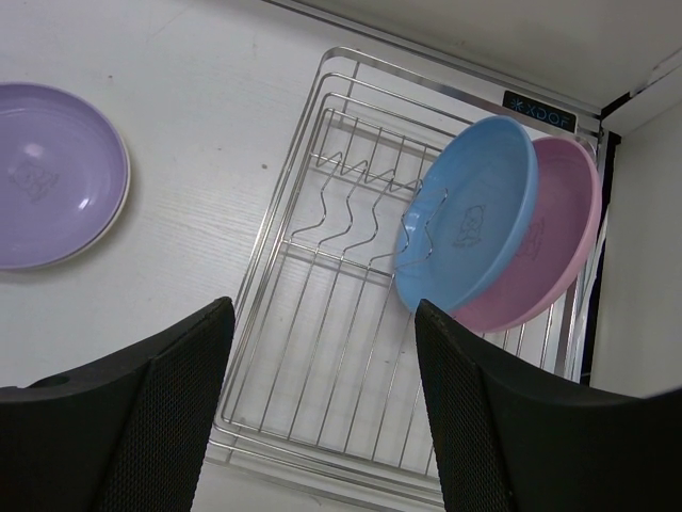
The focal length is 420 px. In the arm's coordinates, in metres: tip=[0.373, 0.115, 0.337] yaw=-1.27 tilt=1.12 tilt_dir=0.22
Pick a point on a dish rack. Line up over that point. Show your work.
Dish rack: pixel (321, 353)
Spot straight below the gripper: (293, 341)
Offset right in the image ≈ 0.031 m
Offset up in the image ≈ -0.013 m
Image right, in the arm's axes = (cos(yaw), sin(yaw)) = (cos(-1.27), sin(-1.27)) = (0.296, -0.955)
Image up, in the arm's axes = (-sin(yaw), cos(yaw)) = (0.955, 0.296)
Move = offset right × image right + offset up × image up = 0.031 × (0.296, -0.955) + (-0.013) × (0.955, 0.296) = (-0.003, -0.033) m
Goal = tip + move = (0.373, 0.115) + (-0.003, -0.033) = (0.370, 0.082) m
Distance to move = √((-0.003)² + (-0.033)²) = 0.033 m
Lined up already (within 0.02 m)? 0.033 ≥ 0.02, so no
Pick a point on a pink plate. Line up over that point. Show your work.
Pink plate: pixel (556, 228)
Spot straight below the gripper: (293, 341)
Offset right in the image ≈ 0.224 m
Offset up in the image ≈ 0.094 m
Image right, in the arm's axes = (cos(yaw), sin(yaw)) = (cos(-1.27), sin(-1.27)) = (0.296, -0.955)
Image up, in the arm's axes = (-sin(yaw), cos(yaw)) = (0.955, 0.296)
Move = offset right × image right + offset up × image up = 0.224 × (0.296, -0.955) + 0.094 × (0.955, 0.296) = (0.156, -0.186) m
Goal = tip + move = (0.373, 0.115) + (0.156, -0.186) = (0.529, -0.071) m
Distance to move = √(0.156² + (-0.186)²) = 0.243 m
Lined up already (within 0.02 m)? 0.243 ≥ 0.02, so no
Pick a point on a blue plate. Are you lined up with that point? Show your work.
Blue plate: pixel (469, 224)
Spot straight below the gripper: (293, 341)
Offset right in the image ≈ 0.161 m
Offset up in the image ≈ 0.108 m
Image right, in the arm's axes = (cos(yaw), sin(yaw)) = (cos(-1.27), sin(-1.27)) = (0.296, -0.955)
Image up, in the arm's axes = (-sin(yaw), cos(yaw)) = (0.955, 0.296)
Move = offset right × image right + offset up × image up = 0.161 × (0.296, -0.955) + 0.108 × (0.955, 0.296) = (0.151, -0.122) m
Goal = tip + move = (0.373, 0.115) + (0.151, -0.122) = (0.524, -0.007) m
Distance to move = √(0.151² + (-0.122)²) = 0.194 m
Lined up (within 0.02 m)? 0.194 ≥ 0.02, so no
